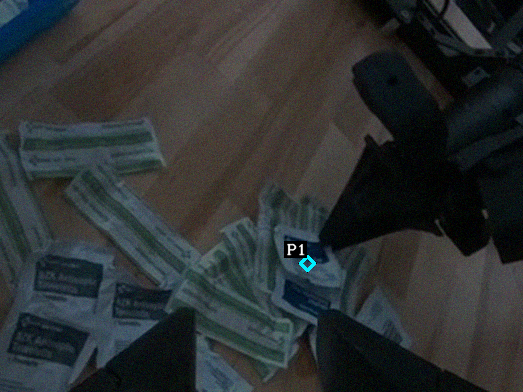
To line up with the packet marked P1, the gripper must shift right.
